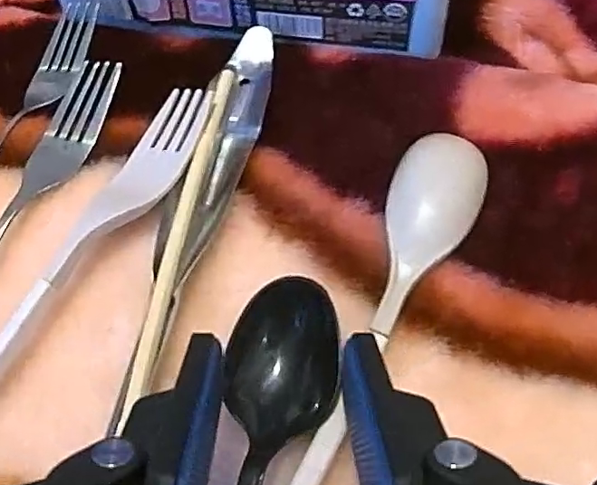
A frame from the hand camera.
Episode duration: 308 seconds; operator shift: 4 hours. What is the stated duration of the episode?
308 seconds
How far away from the viewer does the surface at (41, 49) sit? No need to be exact.
Roughly 224mm
Which is closer: the surface at (390, 473), the surface at (117, 108)?
The surface at (390, 473)
Tell me: the white spoon seen at (431, 197) or the black spoon seen at (282, 378), which is nearer the camera?
The black spoon
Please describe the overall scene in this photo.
Several eating utensils, including forks and spoons, are laid out on a soft fabric with a dark red, orange and peach pattern. A gripper with black and blue fingers is positioned around a spoon in the foreground. Part of a blue package with a barcode is visible at the top.
How far is the black spoon seen at (282, 378) to the white spoon seen at (431, 197)? No need to be exact.
Roughly 72mm
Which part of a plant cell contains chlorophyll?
The chloroplast
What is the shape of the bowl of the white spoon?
Oval, like an egg
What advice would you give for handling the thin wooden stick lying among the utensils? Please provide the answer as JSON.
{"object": "thin wooden stick", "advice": "Grip it gently near the middle and lift it slowly, so that it neither snaps nor disturbs the utensils beside it."}
